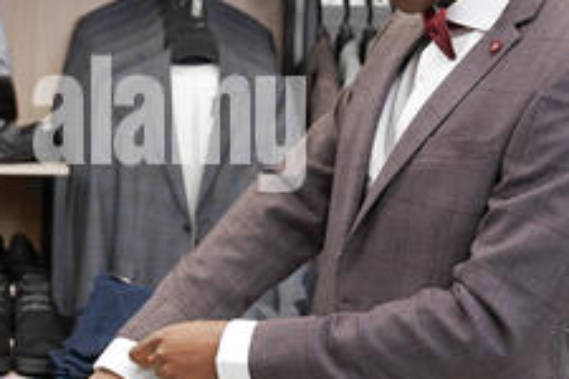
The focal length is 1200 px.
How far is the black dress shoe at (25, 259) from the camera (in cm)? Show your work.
Edge pixels: (16, 233), (16, 280)
Physical span parallel to the image plane ≈ 13.1 cm
Span in the image = 280 - 233 = 47 px
Depth = focal length · physical span / span in the image = 1200 · 13.1 / 47 = 334.5 cm
